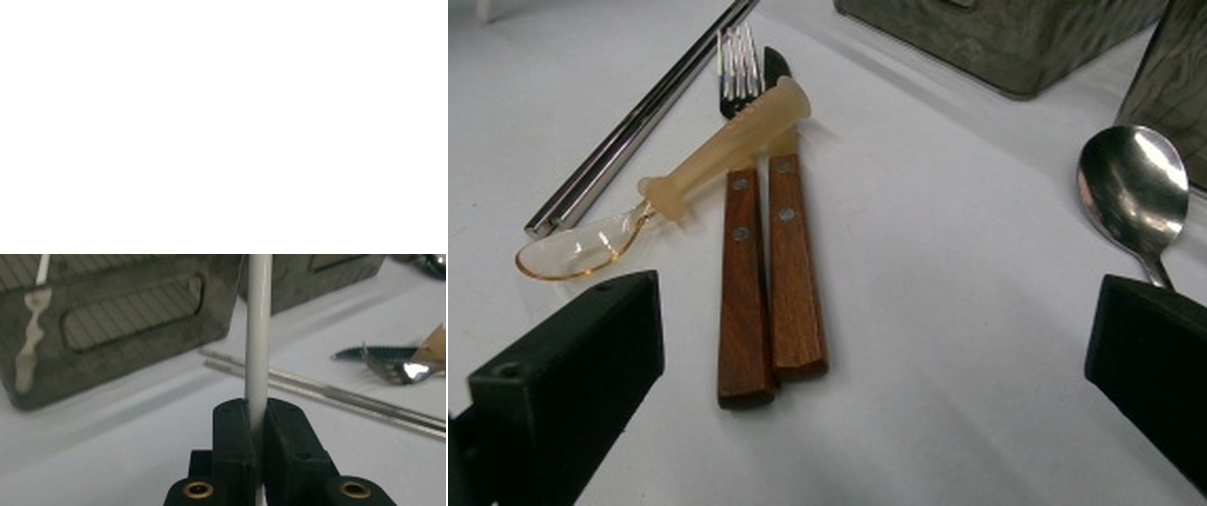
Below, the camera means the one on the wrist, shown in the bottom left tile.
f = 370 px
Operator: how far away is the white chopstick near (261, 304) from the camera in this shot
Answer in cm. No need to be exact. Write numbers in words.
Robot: Eleven centimetres
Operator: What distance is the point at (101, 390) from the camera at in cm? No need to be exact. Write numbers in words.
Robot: Twenty-three centimetres
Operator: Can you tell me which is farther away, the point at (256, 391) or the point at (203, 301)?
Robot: The point at (203, 301)
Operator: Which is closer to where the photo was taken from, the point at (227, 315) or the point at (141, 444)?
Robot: The point at (141, 444)
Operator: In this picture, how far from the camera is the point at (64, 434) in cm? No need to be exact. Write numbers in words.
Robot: Twenty-one centimetres
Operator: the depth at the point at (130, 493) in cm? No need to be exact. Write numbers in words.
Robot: Nineteen centimetres
